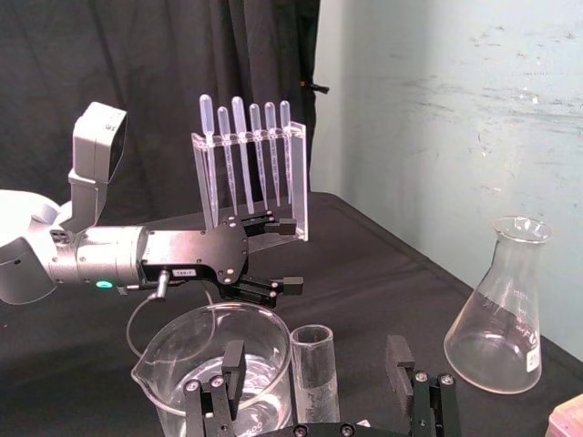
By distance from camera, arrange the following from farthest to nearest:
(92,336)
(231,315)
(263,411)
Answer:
1. (92,336)
2. (231,315)
3. (263,411)

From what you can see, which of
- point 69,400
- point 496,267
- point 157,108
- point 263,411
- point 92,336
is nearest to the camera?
point 263,411

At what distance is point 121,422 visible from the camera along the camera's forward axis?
0.317m

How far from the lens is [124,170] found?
43.89 inches

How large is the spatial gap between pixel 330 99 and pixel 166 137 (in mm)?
602

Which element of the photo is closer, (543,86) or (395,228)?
(543,86)

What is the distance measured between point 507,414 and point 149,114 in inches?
42.82

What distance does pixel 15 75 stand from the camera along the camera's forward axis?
95.4cm

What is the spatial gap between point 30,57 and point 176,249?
3.162ft

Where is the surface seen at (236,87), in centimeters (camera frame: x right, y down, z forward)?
(-14.7, -34.6, 92.2)

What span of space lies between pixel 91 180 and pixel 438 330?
0.371 m

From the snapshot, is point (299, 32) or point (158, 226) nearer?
point (158, 226)

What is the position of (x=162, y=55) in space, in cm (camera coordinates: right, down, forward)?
(-36.9, -47.0, 100.2)

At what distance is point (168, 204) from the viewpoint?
1.189m

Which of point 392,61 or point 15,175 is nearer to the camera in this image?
point 392,61

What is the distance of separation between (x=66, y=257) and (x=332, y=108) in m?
1.147

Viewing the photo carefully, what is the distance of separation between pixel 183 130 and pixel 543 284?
995mm

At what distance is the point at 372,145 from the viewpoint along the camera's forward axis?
1116 millimetres

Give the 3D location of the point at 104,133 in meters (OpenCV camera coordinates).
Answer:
(-0.124, -0.058, 0.234)

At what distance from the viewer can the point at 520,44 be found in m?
0.611

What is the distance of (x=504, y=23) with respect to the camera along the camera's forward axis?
0.633 meters

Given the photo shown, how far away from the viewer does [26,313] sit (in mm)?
461

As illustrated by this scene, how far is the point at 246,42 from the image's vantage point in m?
0.844
